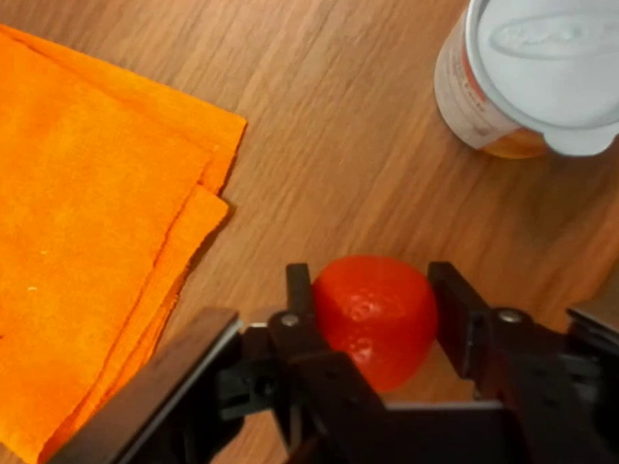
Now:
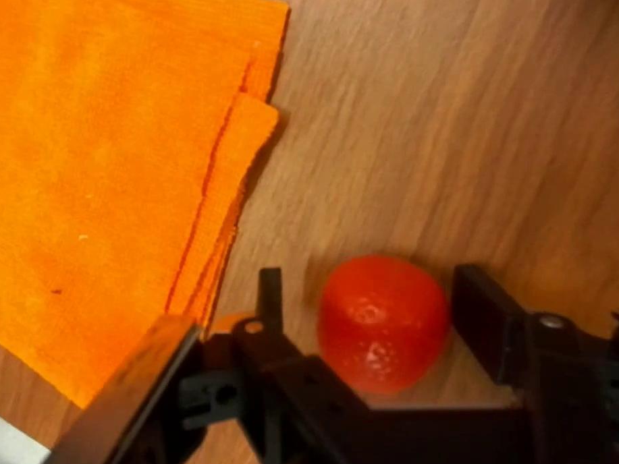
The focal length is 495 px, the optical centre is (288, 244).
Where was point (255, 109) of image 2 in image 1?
[209, 200]
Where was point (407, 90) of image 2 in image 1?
[333, 204]
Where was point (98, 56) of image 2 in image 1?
[71, 132]
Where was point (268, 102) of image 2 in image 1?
[219, 195]
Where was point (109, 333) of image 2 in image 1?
[47, 380]
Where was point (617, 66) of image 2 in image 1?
[484, 213]
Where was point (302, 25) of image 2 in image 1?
[255, 138]
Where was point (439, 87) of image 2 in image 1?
[358, 206]
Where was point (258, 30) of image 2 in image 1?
[218, 135]
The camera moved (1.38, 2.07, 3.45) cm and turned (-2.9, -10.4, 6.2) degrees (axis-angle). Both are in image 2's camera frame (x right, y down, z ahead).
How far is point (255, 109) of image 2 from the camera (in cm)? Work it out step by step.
Match in image 1: (209, 200)
Lens distortion: small
Without the rotation = (209, 200) rotated by (2.9, 10.4, -6.2) degrees = (294, 179)
Disparity in y = 179 − 109 = 70 px
Pixels from centre = 179 − 244 = -65 px
Depth = (focal length × move down − pixels from centre × move ahead) ÷ disparity = (495 × 2.07 − (-65) × 3.45) ÷ 70 = (1024.65 − (-224.25)) ÷ 70 = 1248.9 ÷ 70 = 17.8 cm
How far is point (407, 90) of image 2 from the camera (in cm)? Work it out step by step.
Match in image 1: (333, 204)
Lens distortion: small
Without the rotation = (333, 204) rotated by (2.9, 10.4, -6.2) degrees = (420, 167)
Disparity in y = 167 − 90 = 77 px
Pixels from centre = 167 − 244 = -77 px
Depth = (focal length × move down − pixels from centre × move ahead) ÷ disparity = (495 × 2.07 − (-77) × 3.45) ÷ 77 = (1024.65 − (-265.65)) ÷ 77 = 1290.3 ÷ 77 = 16.8 cm
